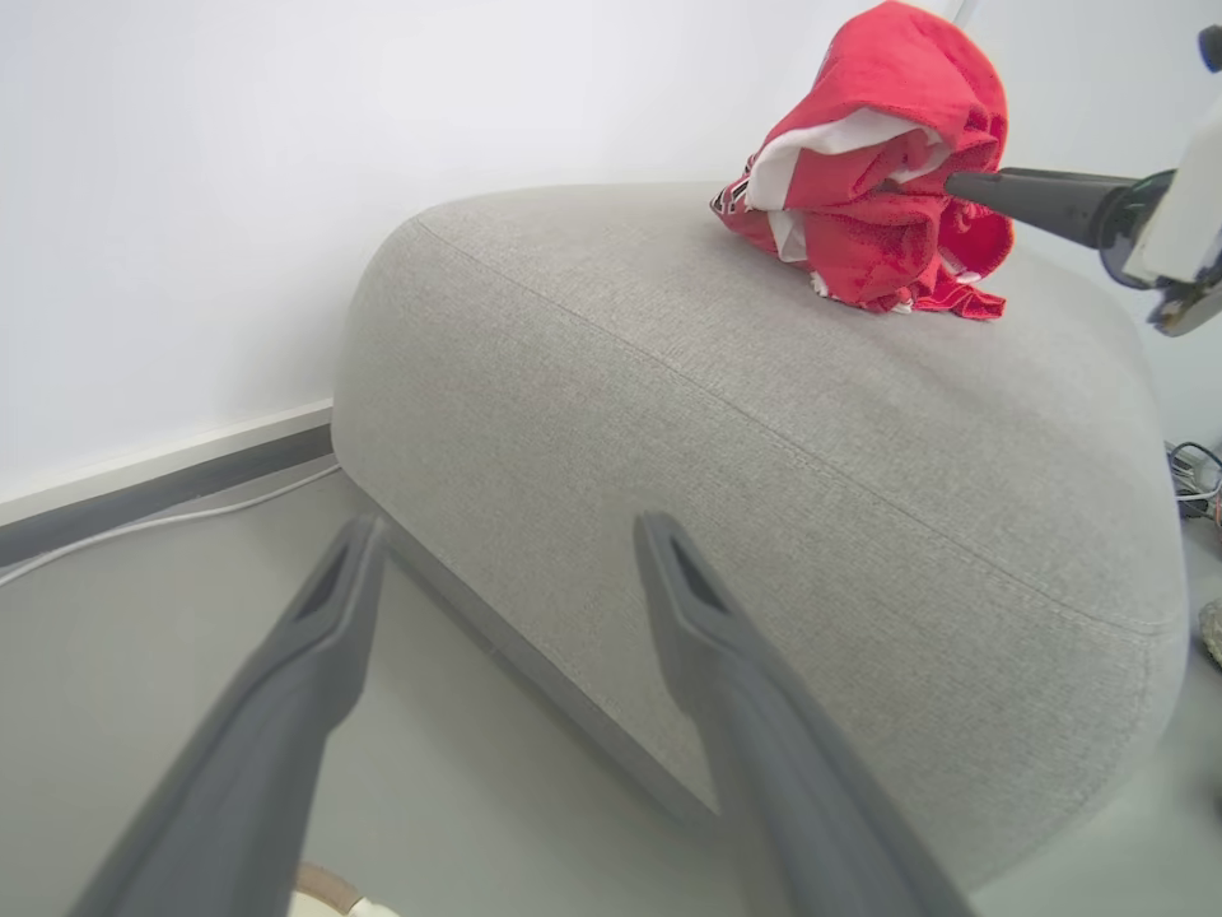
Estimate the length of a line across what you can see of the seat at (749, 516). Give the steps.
Real size ≈ 54.7 cm
Opposite edges: (332, 420), (1188, 618)
Apparent size = √((1188 - 332)² + (618 - 420)²) = 879 px
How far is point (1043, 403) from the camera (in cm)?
35.6
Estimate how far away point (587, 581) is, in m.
0.391
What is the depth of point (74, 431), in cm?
51.7
